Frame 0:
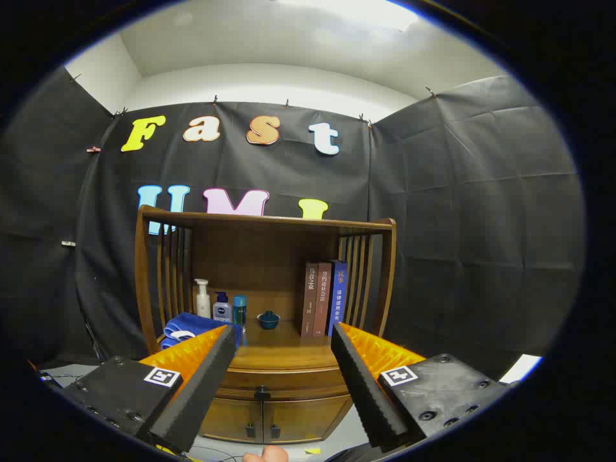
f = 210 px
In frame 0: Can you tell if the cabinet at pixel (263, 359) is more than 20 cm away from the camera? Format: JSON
{"estimate": true}
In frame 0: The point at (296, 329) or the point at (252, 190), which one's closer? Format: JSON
{"estimate": "point at (296, 329)"}
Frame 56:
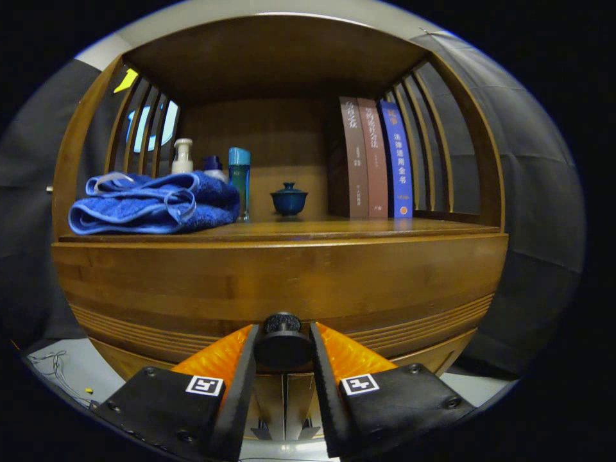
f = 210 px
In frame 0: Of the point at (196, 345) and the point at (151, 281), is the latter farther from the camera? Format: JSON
{"estimate": true}
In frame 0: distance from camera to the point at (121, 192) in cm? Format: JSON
{"estimate_cm": 84.4}
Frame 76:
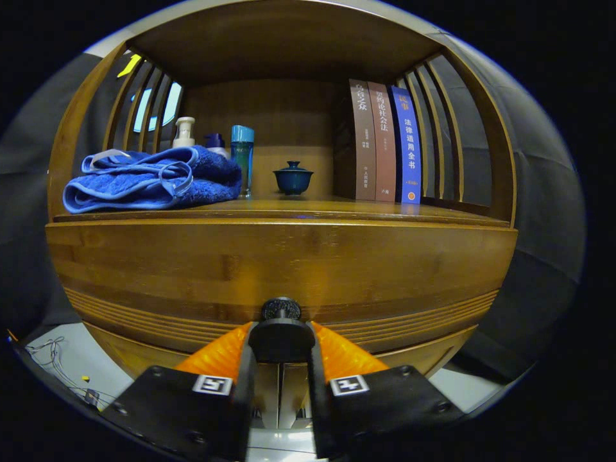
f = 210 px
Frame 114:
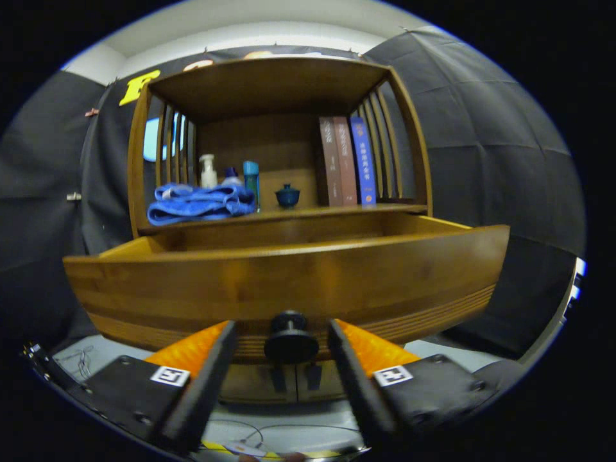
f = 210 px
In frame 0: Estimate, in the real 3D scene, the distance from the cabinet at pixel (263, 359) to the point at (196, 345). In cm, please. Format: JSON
{"estimate_cm": 41.9}
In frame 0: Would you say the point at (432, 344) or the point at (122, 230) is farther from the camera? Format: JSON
{"estimate": "point at (122, 230)"}
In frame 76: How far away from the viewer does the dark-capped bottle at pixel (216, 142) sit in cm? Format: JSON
{"estimate_cm": 33.0}
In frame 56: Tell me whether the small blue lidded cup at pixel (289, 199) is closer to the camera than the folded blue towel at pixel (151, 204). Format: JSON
{"estimate": false}
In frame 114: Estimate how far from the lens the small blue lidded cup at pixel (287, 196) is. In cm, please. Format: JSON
{"estimate_cm": 54.5}
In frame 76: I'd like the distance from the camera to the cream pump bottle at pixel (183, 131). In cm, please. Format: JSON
{"estimate_cm": 29.8}
